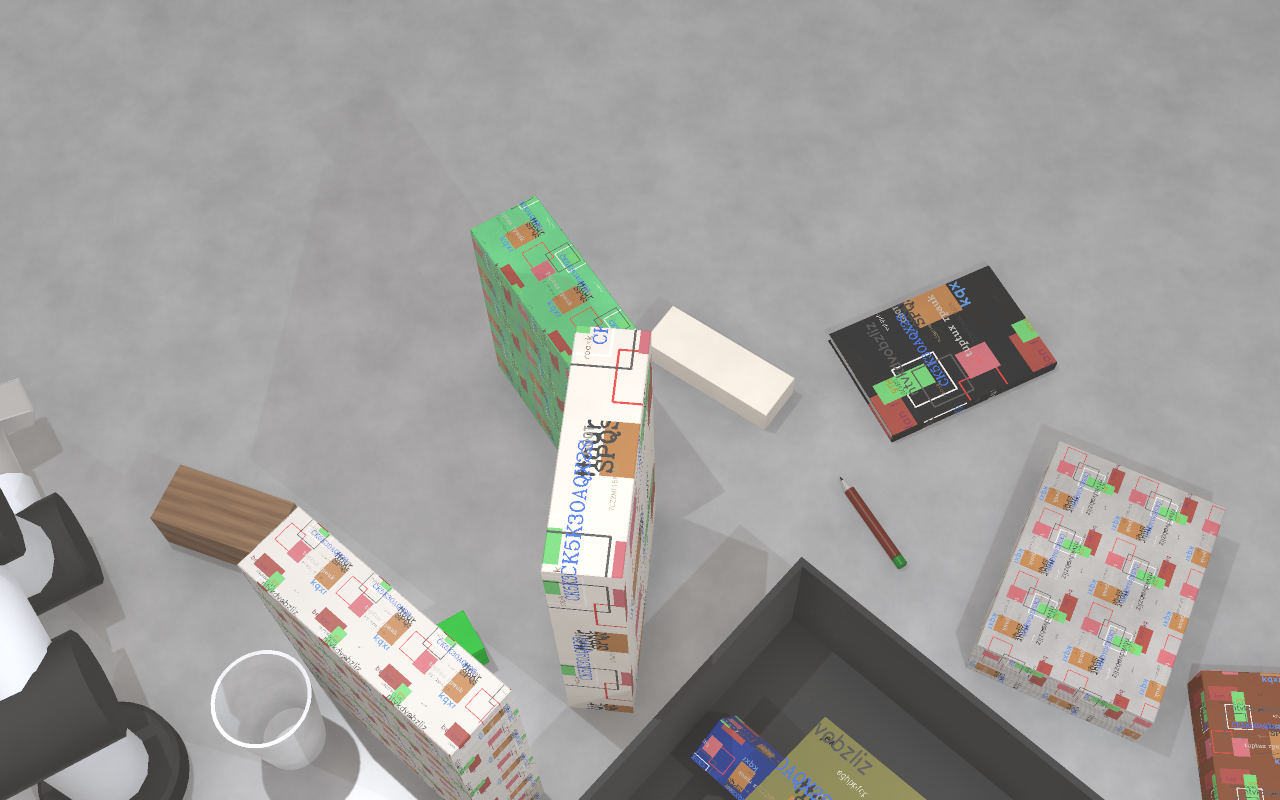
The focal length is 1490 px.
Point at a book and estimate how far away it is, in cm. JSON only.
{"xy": [941, 353], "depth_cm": 136.9}
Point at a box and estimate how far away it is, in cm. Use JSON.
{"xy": [1098, 591], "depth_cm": 120.9}
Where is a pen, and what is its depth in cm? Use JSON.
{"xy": [874, 525], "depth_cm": 129.3}
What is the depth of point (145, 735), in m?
1.192
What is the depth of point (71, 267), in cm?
144.9
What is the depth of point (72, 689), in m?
1.015
